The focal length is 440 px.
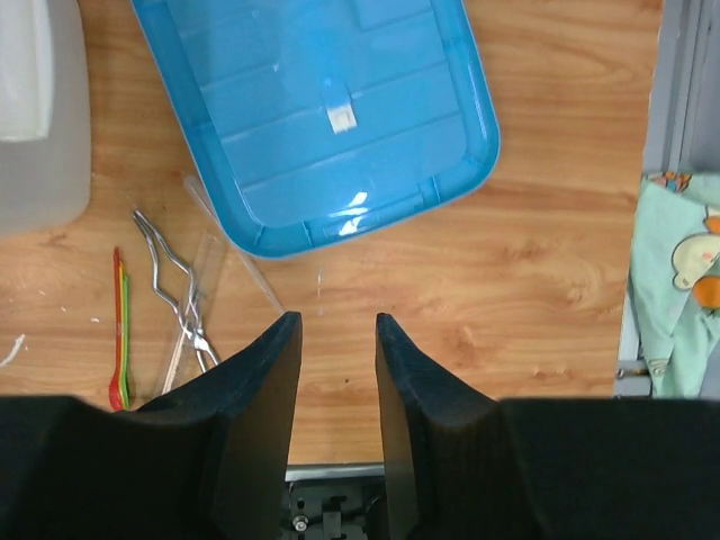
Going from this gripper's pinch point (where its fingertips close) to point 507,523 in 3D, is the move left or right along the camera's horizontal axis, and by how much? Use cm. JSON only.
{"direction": "right", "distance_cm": 1.9}

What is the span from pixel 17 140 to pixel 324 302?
239 mm

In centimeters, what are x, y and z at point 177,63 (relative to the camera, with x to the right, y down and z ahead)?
(-13.9, -15.7, 33.5)

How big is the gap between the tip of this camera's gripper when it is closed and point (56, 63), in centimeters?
19.4

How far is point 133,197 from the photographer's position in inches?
13.90

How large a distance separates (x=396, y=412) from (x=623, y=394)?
0.463 meters

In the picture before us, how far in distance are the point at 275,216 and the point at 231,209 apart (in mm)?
36

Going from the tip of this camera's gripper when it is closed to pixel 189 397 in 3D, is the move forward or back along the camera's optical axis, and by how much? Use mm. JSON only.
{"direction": "back", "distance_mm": 72}

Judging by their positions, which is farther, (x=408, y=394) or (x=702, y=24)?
(x=702, y=24)

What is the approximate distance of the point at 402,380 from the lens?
88 millimetres

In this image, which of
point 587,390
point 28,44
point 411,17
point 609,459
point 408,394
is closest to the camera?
point 609,459

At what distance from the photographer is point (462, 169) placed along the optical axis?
0.371 meters

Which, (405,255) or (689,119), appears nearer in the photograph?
(405,255)

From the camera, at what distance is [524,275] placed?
0.401 m

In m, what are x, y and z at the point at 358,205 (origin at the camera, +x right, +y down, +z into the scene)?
(0.001, -0.052, 0.366)

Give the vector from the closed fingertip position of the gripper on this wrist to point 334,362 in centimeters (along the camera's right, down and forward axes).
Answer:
(-1.3, 6.6, 24.4)

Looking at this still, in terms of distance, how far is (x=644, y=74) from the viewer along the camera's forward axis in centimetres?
38.3

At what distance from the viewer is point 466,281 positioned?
39.5 cm

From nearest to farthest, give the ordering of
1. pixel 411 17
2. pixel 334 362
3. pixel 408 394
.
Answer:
pixel 408 394
pixel 411 17
pixel 334 362

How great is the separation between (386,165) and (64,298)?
288mm

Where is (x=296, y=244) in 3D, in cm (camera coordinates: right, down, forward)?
(-5.0, -1.9, 36.7)

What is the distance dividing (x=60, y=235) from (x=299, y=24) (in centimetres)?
25.6

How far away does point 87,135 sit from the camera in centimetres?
32.7

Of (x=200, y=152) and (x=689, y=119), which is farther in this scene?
(x=689, y=119)

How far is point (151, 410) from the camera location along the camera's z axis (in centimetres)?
7.1

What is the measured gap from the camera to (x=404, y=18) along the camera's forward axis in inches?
13.60

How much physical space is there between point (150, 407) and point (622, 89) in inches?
17.71
